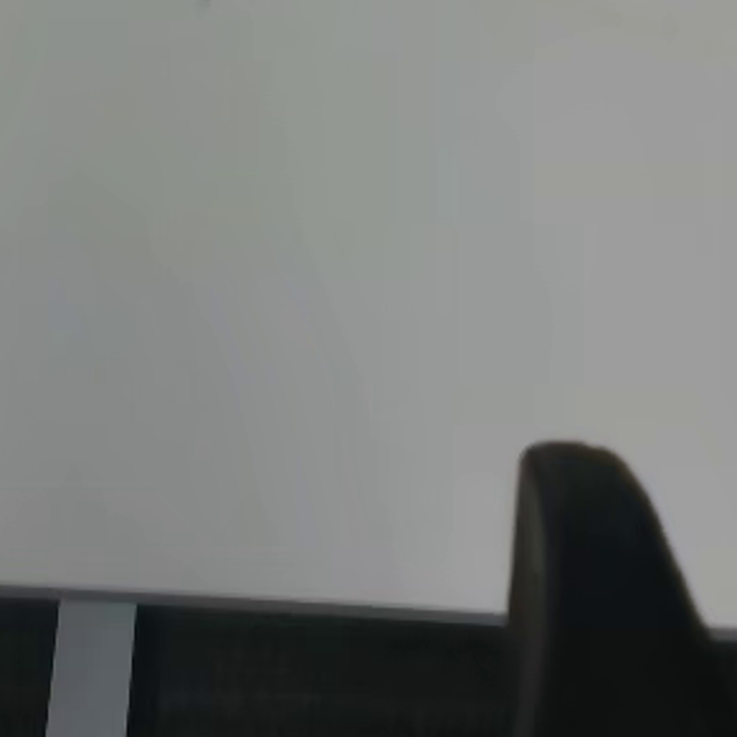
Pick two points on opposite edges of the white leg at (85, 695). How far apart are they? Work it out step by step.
Physical size ≈ 5.9 cm
Edge pixels: (50, 693), (128, 699)
Size in the image = √((128 − 50)² + (699 − 693)²) = 78 px
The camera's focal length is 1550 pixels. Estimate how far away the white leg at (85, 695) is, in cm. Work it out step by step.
Distance = focal length × physical size ÷ size in the image = 1550 × 5.9 ÷ 78 = 117.2 cm
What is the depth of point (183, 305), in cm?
50.7
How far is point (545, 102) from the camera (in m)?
0.54
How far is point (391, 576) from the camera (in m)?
0.47
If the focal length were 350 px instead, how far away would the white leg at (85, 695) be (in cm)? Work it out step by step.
Distance = focal length × physical size ÷ size in the image = 350 × 5.9 ÷ 78 = 26.5 cm
